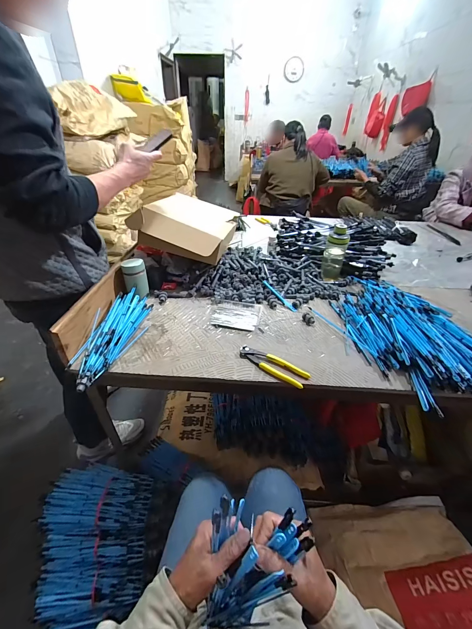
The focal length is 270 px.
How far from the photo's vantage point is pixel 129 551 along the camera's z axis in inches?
28.75

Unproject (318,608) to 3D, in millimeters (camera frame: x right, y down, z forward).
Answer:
(88, 312, 287)

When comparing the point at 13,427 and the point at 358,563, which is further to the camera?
the point at 13,427

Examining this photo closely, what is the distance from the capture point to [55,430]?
4.235 feet

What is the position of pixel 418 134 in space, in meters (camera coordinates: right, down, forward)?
(1.129, -1.111, 1.669)

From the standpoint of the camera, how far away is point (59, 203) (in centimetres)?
52.9

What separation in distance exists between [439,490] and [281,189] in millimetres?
1836

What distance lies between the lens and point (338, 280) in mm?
934

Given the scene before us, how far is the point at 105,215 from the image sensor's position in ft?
7.234

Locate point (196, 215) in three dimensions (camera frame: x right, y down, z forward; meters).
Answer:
(-0.146, -0.365, 0.993)

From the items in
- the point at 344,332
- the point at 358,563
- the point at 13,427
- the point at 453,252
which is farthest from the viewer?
the point at 13,427

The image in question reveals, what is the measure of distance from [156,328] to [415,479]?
110.1 cm

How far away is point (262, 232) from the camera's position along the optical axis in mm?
1267

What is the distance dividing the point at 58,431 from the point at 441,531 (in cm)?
153.4

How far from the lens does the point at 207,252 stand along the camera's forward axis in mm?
797

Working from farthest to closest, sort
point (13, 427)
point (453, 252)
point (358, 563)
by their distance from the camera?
point (13, 427) → point (453, 252) → point (358, 563)

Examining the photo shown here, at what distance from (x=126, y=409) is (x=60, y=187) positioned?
1.085 metres

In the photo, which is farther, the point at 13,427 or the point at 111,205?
the point at 111,205

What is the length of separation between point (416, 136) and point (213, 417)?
2037mm

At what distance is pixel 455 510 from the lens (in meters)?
0.972

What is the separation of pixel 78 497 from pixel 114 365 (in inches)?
16.70

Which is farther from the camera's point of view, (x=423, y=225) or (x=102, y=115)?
(x=102, y=115)

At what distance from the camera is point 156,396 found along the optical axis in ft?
4.343
